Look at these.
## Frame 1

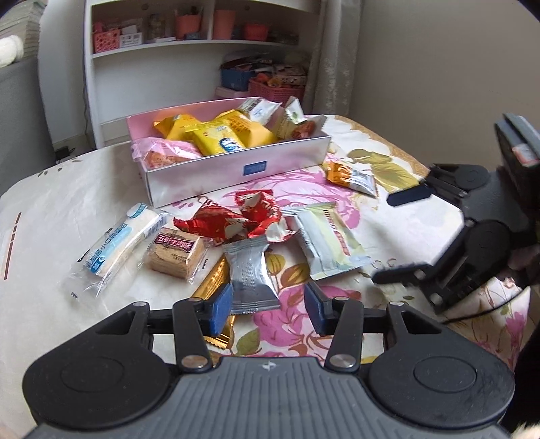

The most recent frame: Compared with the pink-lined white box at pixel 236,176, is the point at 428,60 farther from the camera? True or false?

true

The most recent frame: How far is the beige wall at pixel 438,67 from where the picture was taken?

0.602 metres

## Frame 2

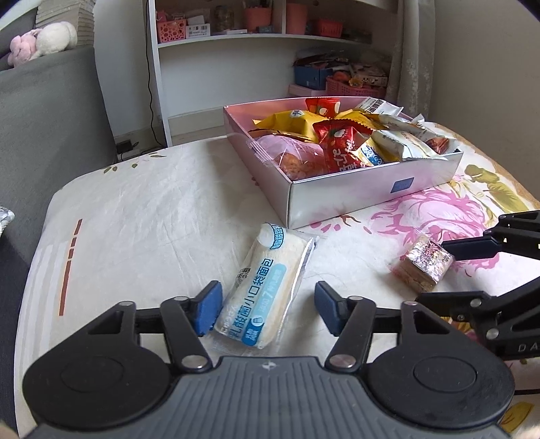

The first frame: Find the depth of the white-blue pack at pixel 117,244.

0.187 metres

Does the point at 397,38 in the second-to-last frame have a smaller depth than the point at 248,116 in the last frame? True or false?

false

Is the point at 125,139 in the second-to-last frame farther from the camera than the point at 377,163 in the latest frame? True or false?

true

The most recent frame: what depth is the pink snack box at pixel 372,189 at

0.202 metres

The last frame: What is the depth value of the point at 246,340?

0.123 metres

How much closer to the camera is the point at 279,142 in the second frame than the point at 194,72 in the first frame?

0.825 metres

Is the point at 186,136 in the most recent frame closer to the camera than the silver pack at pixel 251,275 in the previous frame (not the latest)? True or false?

false

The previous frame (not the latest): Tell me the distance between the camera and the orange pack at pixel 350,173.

0.327 metres

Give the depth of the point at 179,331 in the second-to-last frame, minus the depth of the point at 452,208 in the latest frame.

-0.150 metres

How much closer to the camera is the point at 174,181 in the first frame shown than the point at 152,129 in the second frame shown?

0.688 metres

